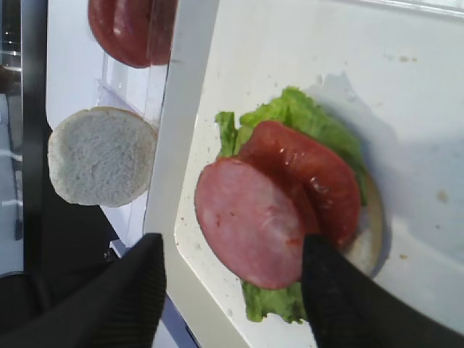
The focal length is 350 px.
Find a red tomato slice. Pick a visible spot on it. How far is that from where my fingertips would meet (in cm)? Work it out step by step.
Where the fingertips would meet: pixel (233, 260), depth ~ 11.9 cm
Red tomato slice: pixel (276, 148), depth ~ 14.7 cm
Ahead = object depth - fingertip depth = 14.7 - 11.9 = 2.8 cm
Right of the fingertips ~ 1.8 cm
Down from the fingertips ~ -3.9 cm
Straight-line distance = sqrt(ahead**2 + right**2 + down**2) = sqrt(2.8**2 + 1.8**2 + (-3.9)**2) = 5.1 cm
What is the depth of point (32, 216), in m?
0.785
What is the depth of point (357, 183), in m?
0.134
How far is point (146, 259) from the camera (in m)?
0.097
